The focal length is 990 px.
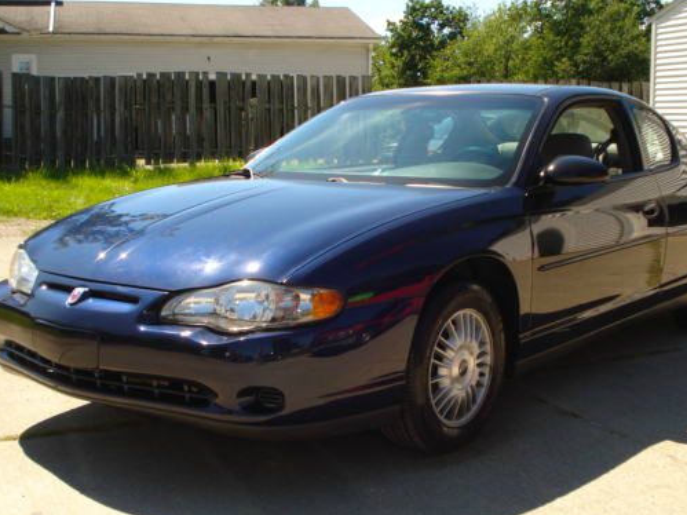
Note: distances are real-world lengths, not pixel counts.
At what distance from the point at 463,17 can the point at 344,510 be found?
65236 millimetres

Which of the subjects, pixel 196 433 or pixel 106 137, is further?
pixel 106 137

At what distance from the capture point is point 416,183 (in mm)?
4587

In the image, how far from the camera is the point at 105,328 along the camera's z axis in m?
3.61

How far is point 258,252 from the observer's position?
367 cm

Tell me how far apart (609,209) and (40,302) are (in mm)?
2814

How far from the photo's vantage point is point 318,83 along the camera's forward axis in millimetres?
19237

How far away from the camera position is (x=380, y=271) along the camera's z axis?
12.0 ft

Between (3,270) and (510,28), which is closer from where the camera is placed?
(3,270)

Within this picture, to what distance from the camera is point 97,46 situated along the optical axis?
29847 millimetres

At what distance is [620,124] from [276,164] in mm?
1984

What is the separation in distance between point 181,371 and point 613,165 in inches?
121

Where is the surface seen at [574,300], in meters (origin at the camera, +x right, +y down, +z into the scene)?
(1.12, 0.21, 4.75)

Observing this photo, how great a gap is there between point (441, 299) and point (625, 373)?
2002 millimetres

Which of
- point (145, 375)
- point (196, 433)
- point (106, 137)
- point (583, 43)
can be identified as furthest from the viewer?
point (583, 43)

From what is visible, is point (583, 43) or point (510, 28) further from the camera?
point (510, 28)

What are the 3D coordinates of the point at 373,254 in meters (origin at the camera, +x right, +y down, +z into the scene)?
(0.11, -0.01, 3.69)

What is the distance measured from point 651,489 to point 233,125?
50.8 ft

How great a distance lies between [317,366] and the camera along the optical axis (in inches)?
136

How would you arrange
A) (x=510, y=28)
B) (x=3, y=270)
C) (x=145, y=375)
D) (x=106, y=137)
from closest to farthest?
(x=145, y=375)
(x=3, y=270)
(x=106, y=137)
(x=510, y=28)

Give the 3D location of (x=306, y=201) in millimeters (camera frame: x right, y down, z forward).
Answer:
(-160, -240, 4257)

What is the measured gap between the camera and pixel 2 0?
32891 mm

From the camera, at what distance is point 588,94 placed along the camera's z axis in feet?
17.4
